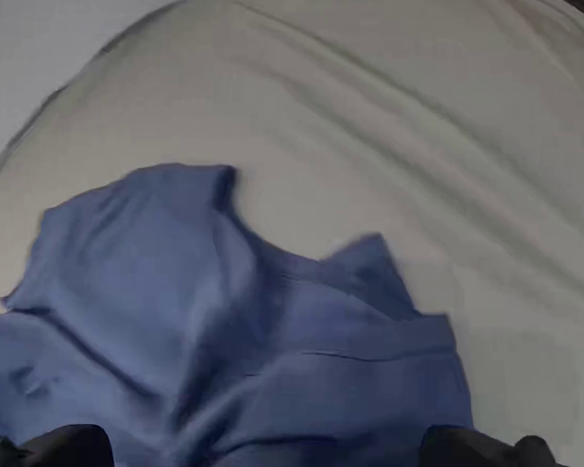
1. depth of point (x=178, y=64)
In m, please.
Roughly 0.425 metres
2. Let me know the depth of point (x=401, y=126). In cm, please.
Roughly 20.9 centimetres
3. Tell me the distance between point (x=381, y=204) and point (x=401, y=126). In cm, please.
Roughly 7.0 centimetres
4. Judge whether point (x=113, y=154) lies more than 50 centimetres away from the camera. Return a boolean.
False
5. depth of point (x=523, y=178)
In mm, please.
Roughly 160 millimetres
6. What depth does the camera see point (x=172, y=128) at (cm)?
Roughly 31.8 centimetres
